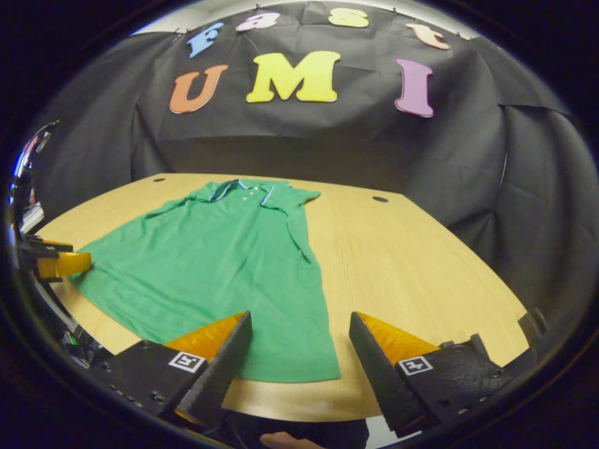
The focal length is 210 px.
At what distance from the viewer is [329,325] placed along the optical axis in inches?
6.96

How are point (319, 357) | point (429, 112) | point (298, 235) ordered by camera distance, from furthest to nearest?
point (429, 112), point (298, 235), point (319, 357)

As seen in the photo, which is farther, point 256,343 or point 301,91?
point 301,91

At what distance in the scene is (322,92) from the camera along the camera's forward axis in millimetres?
578

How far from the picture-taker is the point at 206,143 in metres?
0.697

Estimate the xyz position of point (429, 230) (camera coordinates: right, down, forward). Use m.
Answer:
(0.319, 0.014, 0.417)

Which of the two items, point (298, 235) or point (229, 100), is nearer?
point (298, 235)

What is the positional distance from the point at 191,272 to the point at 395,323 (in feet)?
0.831

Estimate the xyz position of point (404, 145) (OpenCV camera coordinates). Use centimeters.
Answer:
(37.9, -33.2, 60.7)

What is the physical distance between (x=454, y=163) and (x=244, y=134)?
82.2 centimetres

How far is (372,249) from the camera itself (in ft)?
1.061

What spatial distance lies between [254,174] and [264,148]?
12.8cm

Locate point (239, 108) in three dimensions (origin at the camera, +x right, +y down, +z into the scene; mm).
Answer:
(-236, -520, 635)

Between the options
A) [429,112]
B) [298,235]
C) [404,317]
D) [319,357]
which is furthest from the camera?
[429,112]

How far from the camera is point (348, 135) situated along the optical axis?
24.64 inches

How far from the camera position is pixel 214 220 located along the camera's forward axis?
37.4 centimetres

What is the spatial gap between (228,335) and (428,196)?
31.90 inches

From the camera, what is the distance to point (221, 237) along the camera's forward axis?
310 millimetres

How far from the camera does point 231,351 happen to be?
0.089 m

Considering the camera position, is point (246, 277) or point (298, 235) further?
point (298, 235)

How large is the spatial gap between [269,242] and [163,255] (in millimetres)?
171

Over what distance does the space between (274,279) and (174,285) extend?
4.92 inches

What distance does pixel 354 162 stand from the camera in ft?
2.235
